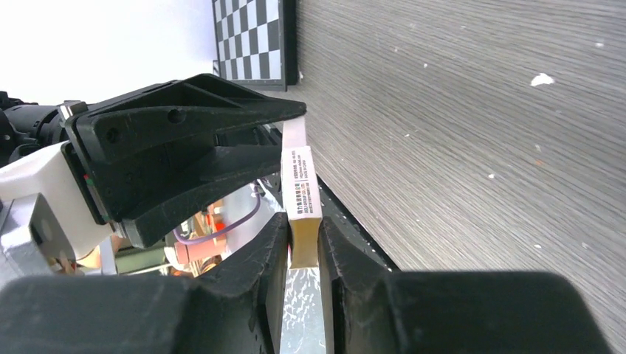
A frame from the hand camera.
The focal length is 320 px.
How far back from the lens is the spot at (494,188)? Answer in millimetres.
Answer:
207 mm
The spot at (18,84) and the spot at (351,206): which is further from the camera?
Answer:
the spot at (18,84)
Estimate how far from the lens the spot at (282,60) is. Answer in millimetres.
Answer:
394 mm
